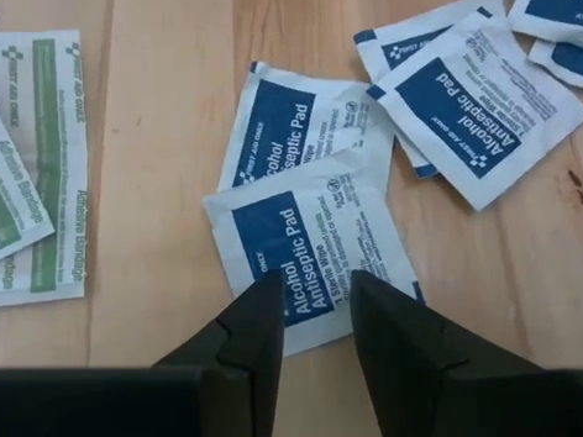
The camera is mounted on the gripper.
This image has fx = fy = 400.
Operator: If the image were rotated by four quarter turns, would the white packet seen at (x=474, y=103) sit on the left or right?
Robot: Right
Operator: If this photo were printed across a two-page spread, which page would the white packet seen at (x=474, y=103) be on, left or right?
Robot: Right
